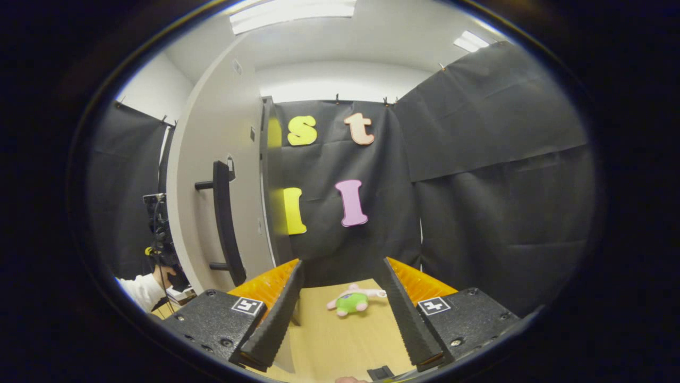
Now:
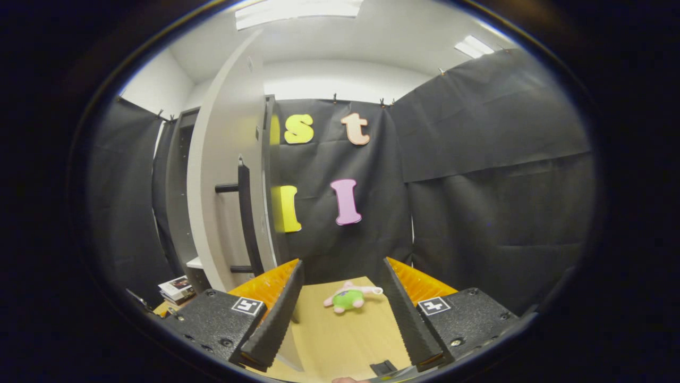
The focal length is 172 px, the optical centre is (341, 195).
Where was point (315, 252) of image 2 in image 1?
[320, 255]
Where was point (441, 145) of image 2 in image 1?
[447, 142]
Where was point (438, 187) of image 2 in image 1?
[446, 185]
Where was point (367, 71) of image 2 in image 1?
[369, 70]
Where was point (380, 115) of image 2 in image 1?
[384, 113]
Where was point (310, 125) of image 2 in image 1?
[313, 127]
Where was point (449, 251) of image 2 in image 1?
[458, 252]
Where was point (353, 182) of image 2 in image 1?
[358, 182]
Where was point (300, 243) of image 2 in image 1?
[305, 246]
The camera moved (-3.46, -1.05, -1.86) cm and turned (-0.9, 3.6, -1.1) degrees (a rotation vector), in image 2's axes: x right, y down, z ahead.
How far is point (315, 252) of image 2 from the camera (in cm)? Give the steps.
Match in image 1: (320, 255)
Lens distortion: too large to triangulate
Depth ≈ 101.9 cm
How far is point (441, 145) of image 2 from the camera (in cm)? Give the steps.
Match in image 1: (447, 142)
Lens distortion: too large to triangulate
Depth ≈ 87.7 cm
